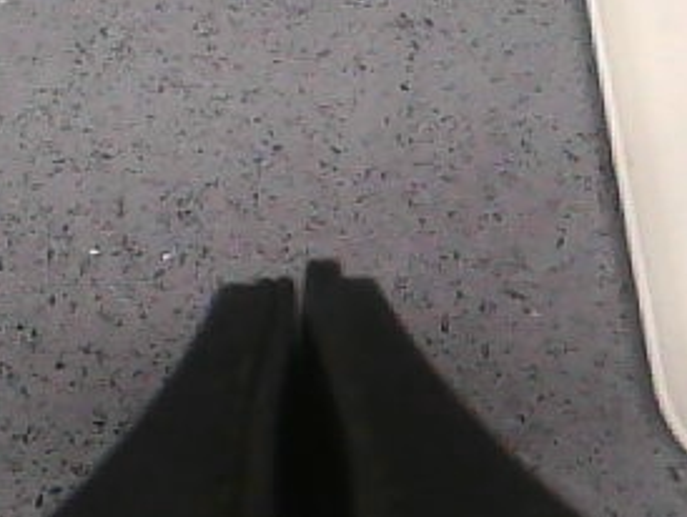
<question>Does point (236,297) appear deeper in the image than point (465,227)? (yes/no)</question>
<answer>no</answer>
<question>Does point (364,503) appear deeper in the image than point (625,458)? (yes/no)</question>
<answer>no</answer>
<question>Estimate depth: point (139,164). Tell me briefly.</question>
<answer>The camera is separated from point (139,164) by 39.3 cm.</answer>
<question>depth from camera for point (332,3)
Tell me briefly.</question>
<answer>Along the camera's viewing axis, point (332,3) is 41.1 cm out.</answer>
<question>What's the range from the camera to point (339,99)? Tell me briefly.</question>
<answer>From the viewpoint of this photo, point (339,99) is 40.2 cm away.</answer>
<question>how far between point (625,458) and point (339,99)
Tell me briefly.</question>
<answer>Point (339,99) lies at a distance from point (625,458) of about 13.9 cm.</answer>
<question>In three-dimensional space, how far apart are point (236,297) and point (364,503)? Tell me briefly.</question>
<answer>The distance separating point (236,297) and point (364,503) is roughly 4.2 cm.</answer>
